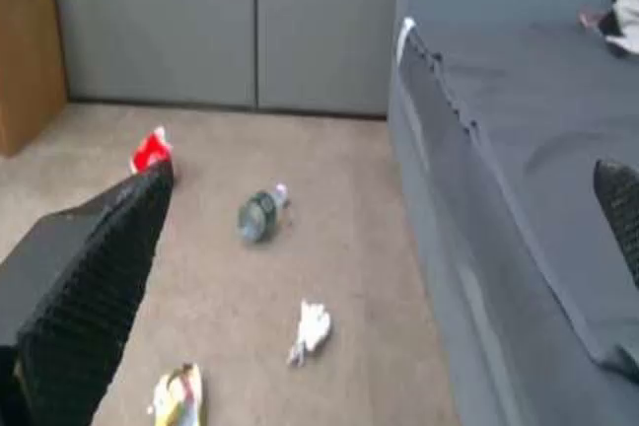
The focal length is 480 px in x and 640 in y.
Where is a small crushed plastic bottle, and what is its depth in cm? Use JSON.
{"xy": [261, 210], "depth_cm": 96.0}
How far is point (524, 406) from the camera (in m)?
0.398
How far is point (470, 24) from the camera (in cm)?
116.3
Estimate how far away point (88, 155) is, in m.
1.201
